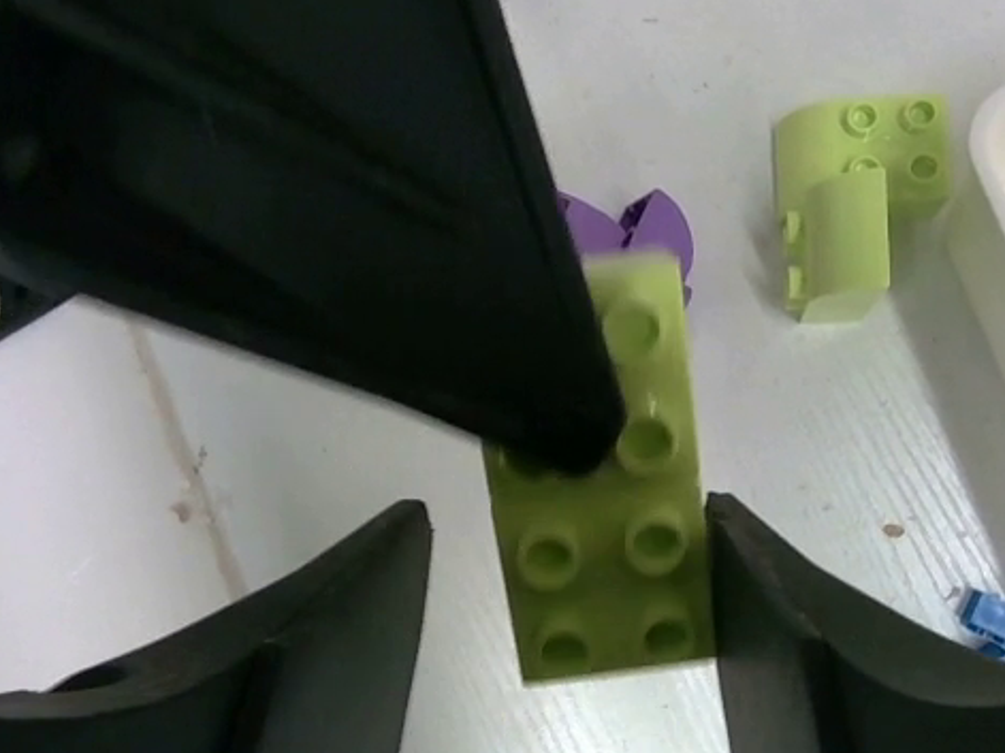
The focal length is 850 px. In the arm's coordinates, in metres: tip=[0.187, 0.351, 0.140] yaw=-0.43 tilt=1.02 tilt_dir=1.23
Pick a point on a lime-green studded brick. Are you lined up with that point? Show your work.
Lime-green studded brick: at (602, 549)
Spot straight below the gripper: (565, 516)
Error right in the image ≈ 0.010 m
Error up in the image ≈ -0.005 m
Image right, in the arm's axes = (cos(yaw), sin(yaw)) = (cos(-0.43), sin(-0.43)) = (0.909, -0.417)
Image up, in the arm's axes = (-sin(yaw), cos(yaw)) = (0.417, 0.909)
Move = error right × image right + error up × image up = 0.010 × (0.909, -0.417) + (-0.005) × (0.417, 0.909) = (0.007, -0.009) m
Target = tip + move = (0.187, 0.351) + (0.007, -0.009) = (0.194, 0.342) m
Distance to move = √(0.007² + (-0.009)²) = 0.011 m
Lined up (within 0.02 m)? 0.011 < 0.02, so yes
